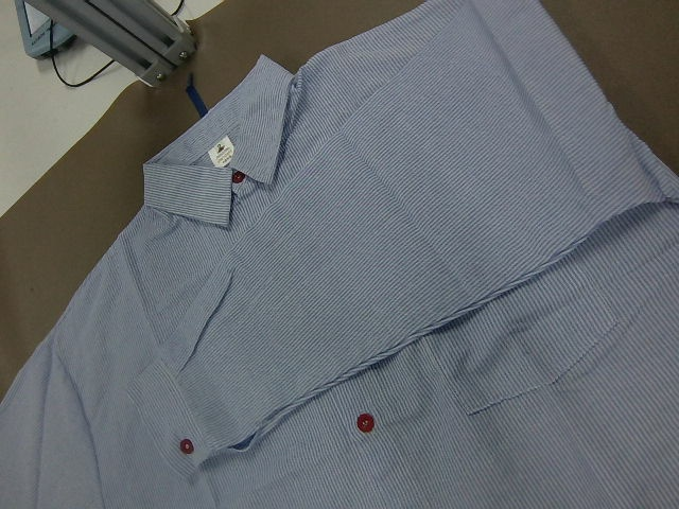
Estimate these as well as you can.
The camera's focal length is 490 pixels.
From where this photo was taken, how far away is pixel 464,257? The distance between the lens and pixel 464,257 is 34.7 cm.
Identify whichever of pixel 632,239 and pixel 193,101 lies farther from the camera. Of the pair pixel 632,239 and pixel 193,101, the one farther out is pixel 193,101.
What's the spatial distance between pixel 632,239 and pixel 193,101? Between pixel 632,239 and pixel 193,101, the distance is 40.5 cm.
